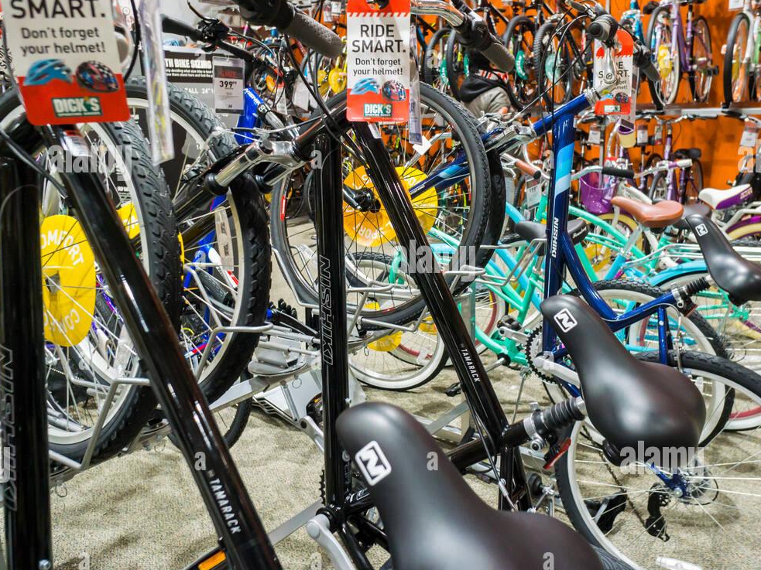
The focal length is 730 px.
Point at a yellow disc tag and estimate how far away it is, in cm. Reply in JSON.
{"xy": [66, 281], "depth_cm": 116.0}
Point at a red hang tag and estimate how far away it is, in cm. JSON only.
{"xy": [378, 52], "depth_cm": 100.2}
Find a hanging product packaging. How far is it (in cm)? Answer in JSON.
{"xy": [155, 77], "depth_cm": 72.3}
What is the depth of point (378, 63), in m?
1.01
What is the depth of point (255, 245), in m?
1.23
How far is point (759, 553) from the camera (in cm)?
155.3
